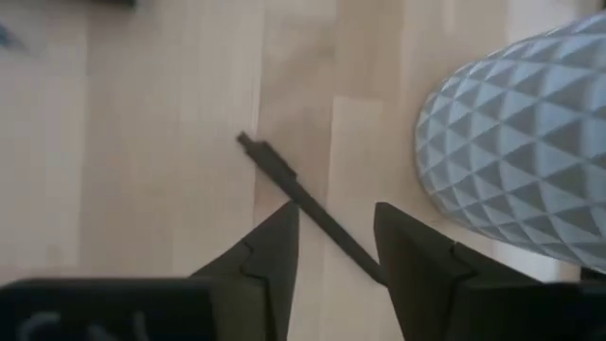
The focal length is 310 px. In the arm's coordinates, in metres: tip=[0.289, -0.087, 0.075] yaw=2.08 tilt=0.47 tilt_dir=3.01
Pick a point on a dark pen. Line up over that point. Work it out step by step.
Dark pen: at (308, 206)
Going straight down, the gripper lands at: (278, 203)
Gap right in the image ≈ 0.018 m
Gap up in the image ≈ -0.001 m
Image right, in the arm's axes = (cos(yaw), sin(yaw)) = (cos(2.08), sin(2.08)) = (-0.487, 0.873)
Image up, in the arm's axes = (-sin(yaw), cos(yaw)) = (-0.873, -0.487)
Move = gap right × image right + gap up × image up = 0.018 × (-0.487, 0.873) + (-0.001) × (-0.873, -0.487) = (-0.008, 0.016) m
Target = tip + move = (0.289, -0.087) + (-0.008, 0.016) = (0.281, -0.071) m
Length of the move = √((-0.008)² + 0.016²) = 0.018 m
Lined up to begin with (within 0.02 m)? 0.018 < 0.02, so yes
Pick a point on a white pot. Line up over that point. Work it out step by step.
White pot: at (517, 151)
Going straight down, the gripper lands at: (278, 203)
Gap right in the image ≈ 0.099 m
Gap up in the image ≈ 0.030 m
Image right, in the arm's axes = (cos(yaw), sin(yaw)) = (cos(2.08), sin(2.08)) = (-0.487, 0.873)
Image up, in the arm's axes = (-sin(yaw), cos(yaw)) = (-0.873, -0.487)
Move = gap right × image right + gap up × image up = 0.099 × (-0.487, 0.873) + 0.030 × (-0.873, -0.487) = (-0.074, 0.072) m
Target = tip + move = (0.289, -0.087) + (-0.074, 0.072) = (0.215, -0.015) m
Length of the move = √((-0.074)² + 0.072²) = 0.103 m
Lined up to begin with (within 0.02 m)? 0.103 ≥ 0.02, so no
